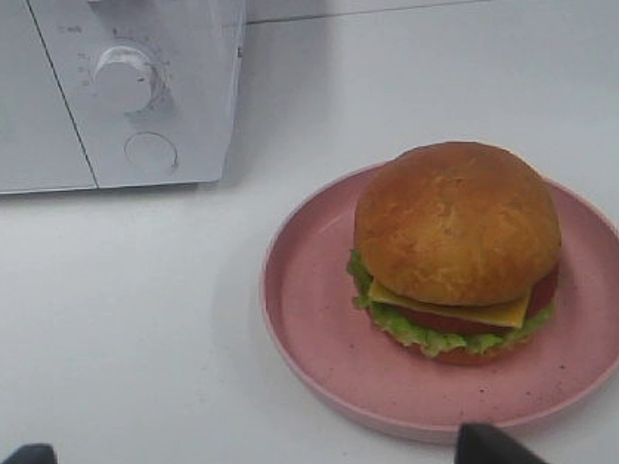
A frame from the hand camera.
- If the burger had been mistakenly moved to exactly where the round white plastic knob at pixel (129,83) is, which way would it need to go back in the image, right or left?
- right
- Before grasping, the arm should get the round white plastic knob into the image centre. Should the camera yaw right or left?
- left
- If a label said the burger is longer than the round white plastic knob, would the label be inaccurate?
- no
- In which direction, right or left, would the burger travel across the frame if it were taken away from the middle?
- right
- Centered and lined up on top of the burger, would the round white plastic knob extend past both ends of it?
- no
